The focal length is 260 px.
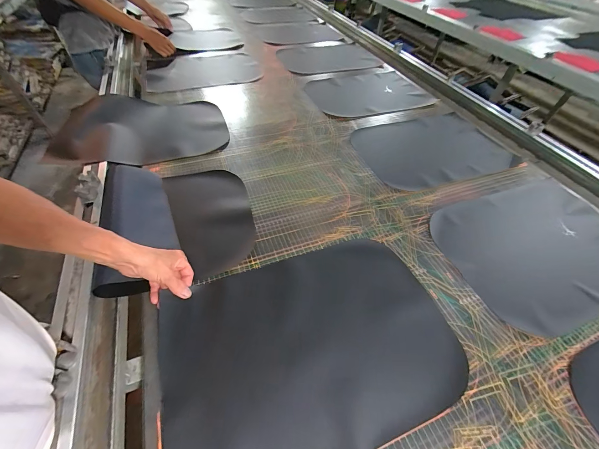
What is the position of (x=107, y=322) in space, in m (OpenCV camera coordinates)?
(-0.331, 0.169, 0.453)

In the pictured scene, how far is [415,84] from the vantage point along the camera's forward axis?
3.432 ft

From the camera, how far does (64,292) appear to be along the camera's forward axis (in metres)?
0.46

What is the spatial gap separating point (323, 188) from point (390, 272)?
0.921 ft

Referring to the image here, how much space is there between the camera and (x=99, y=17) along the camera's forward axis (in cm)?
110.7

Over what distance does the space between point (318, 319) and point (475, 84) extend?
243.8 cm

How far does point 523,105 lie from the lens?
1955 millimetres

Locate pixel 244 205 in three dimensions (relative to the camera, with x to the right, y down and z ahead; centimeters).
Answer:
(-13.4, -4.7, 64.2)

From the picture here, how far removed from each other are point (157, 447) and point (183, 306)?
20.0cm

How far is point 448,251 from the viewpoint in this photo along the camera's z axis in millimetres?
588

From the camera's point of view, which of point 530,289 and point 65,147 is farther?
point 65,147

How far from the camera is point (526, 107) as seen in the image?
76.65 inches

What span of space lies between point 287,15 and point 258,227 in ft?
5.42

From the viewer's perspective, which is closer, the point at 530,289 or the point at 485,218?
the point at 530,289

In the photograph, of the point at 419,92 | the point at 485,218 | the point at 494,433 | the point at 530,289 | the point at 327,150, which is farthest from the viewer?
the point at 419,92

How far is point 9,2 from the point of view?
66.52 inches

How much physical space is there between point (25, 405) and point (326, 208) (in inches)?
22.01

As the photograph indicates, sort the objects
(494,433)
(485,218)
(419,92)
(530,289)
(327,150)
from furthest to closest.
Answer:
(419,92), (327,150), (485,218), (530,289), (494,433)

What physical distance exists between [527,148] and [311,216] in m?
0.74

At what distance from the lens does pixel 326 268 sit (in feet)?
1.75

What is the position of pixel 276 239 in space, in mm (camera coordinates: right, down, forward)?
(-50, 33, 584)

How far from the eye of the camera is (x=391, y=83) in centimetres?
104.6

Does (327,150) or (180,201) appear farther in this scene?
(327,150)
